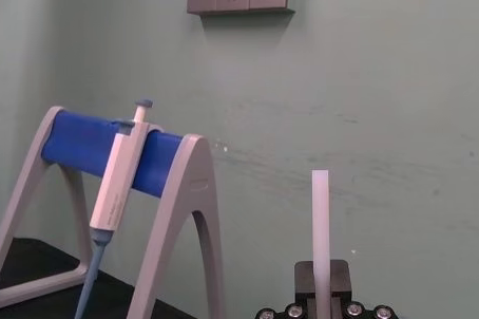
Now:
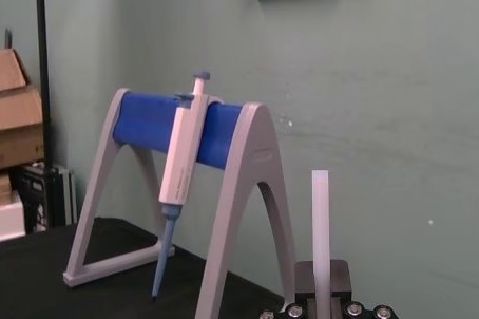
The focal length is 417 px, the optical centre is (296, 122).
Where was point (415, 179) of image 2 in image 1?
[341, 210]
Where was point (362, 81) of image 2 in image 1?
[298, 115]
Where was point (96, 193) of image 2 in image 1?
[17, 213]
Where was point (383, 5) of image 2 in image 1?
[322, 46]
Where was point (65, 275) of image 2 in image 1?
out of view
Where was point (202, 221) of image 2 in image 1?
[126, 243]
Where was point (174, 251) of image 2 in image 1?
[97, 277]
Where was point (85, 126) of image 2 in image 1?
[3, 136]
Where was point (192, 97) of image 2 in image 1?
[132, 124]
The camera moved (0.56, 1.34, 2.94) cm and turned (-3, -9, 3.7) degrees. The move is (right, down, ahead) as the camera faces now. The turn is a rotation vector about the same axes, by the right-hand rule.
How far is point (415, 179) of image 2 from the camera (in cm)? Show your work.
Match in image 1: (341, 210)
Lens distortion: small
With the camera's turn undone = (341, 210) rotated by (3, 9, -3.7) degrees = (413, 184)
Parallax in y = 184 − 179 = 5 px, too small to triangulate
Estimated depth ≈ 71.7 cm
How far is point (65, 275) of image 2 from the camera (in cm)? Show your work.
Match in image 1: out of view, so can't triangulate
Estimated depth ≈ 58.5 cm
